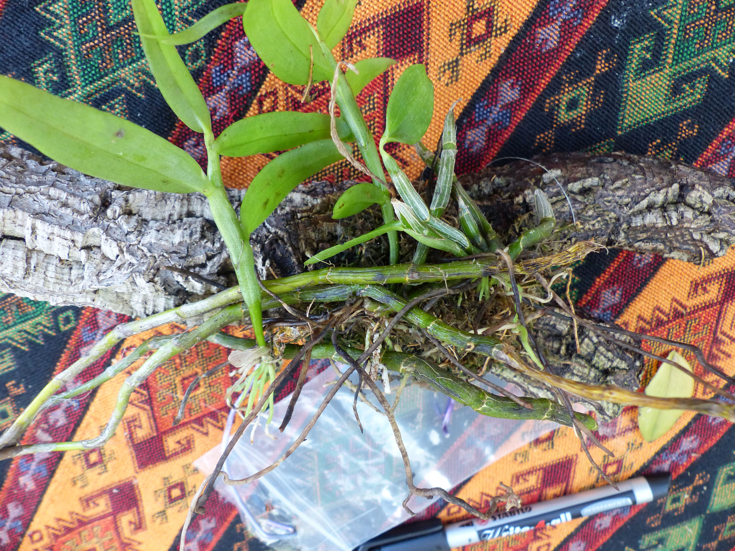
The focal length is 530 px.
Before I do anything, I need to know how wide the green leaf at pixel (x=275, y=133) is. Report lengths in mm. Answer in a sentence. A gripper closing on the green leaf at pixel (x=275, y=133) needs an opening of about 13 mm.
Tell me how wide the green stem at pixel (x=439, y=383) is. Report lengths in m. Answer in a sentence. The width of the green stem at pixel (x=439, y=383) is 0.008 m.
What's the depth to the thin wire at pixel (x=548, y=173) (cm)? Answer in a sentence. The distance between the lens and the thin wire at pixel (x=548, y=173) is 23.9 cm.
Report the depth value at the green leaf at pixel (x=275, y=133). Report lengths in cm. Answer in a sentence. The green leaf at pixel (x=275, y=133) is at a depth of 18.4 cm.
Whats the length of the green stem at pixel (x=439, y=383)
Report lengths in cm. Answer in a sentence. The span of the green stem at pixel (x=439, y=383) along its longest direction is 15.1 cm.
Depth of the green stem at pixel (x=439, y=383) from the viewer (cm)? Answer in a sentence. The green stem at pixel (x=439, y=383) is at a depth of 20.9 cm.
